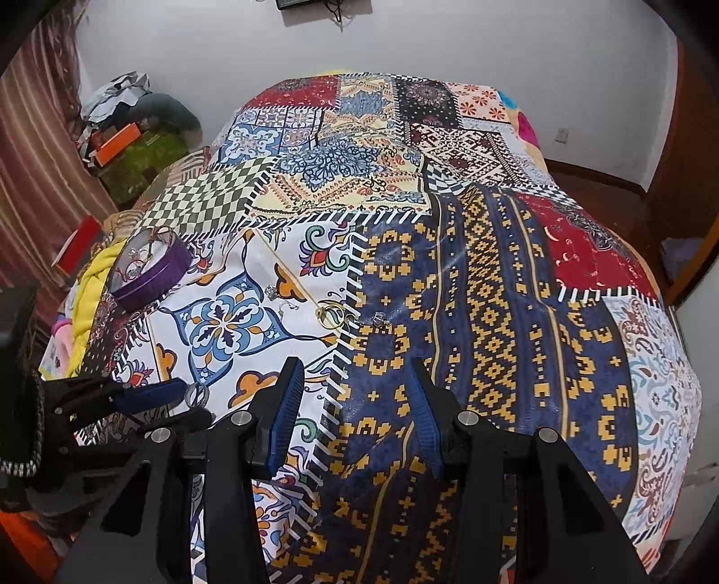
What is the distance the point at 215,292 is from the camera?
0.231 metres

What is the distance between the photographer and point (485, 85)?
960mm

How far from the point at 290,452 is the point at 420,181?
11.72 inches

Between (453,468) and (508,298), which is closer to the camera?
(453,468)

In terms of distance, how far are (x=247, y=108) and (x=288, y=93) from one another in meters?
0.109

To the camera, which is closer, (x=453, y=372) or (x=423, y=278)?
(x=453, y=372)

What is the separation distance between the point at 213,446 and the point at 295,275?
0.572 ft

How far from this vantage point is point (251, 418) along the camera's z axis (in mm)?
75

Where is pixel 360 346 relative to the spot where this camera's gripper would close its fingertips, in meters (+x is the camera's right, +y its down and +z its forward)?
(0.005, -0.003, 0.057)

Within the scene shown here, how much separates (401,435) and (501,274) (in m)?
0.112

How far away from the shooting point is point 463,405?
0.389 feet

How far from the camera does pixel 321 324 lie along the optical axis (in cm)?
20.1

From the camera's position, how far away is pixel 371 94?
535 millimetres

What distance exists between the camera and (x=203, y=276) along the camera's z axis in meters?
0.243

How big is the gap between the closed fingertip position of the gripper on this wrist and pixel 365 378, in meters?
0.047

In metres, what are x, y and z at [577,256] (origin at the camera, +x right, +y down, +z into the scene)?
(0.164, -0.029, 0.150)

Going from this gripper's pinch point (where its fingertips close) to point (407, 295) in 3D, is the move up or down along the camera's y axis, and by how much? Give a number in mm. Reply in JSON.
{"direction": "up", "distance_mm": 38}

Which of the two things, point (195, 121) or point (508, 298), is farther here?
point (195, 121)

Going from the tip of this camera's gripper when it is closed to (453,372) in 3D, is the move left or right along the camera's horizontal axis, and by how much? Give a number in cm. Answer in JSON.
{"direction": "right", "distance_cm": 5.5}

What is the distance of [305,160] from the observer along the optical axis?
0.280 metres

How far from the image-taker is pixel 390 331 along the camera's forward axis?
0.633 feet

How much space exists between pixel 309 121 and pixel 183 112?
1.232 meters

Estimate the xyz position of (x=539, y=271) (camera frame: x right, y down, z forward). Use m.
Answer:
(0.121, -0.016, 0.148)

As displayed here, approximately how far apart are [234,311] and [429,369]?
6.27 inches

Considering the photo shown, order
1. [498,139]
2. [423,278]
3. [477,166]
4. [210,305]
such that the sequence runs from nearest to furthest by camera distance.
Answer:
1. [423,278]
2. [210,305]
3. [477,166]
4. [498,139]

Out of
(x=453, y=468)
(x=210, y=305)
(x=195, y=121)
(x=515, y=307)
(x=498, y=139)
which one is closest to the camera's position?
(x=453, y=468)

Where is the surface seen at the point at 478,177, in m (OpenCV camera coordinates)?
(0.213, -0.200, 0.398)
